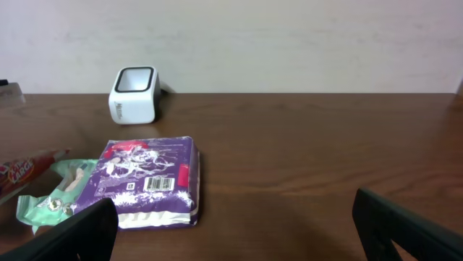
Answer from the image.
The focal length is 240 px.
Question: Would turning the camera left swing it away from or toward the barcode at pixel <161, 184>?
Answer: toward

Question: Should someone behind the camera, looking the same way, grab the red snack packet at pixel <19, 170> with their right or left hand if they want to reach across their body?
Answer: right

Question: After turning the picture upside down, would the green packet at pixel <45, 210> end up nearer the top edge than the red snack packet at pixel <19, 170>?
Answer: yes

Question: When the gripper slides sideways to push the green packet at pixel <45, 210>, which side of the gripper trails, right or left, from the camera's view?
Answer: right

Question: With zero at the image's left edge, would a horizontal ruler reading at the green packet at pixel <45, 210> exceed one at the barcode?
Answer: no

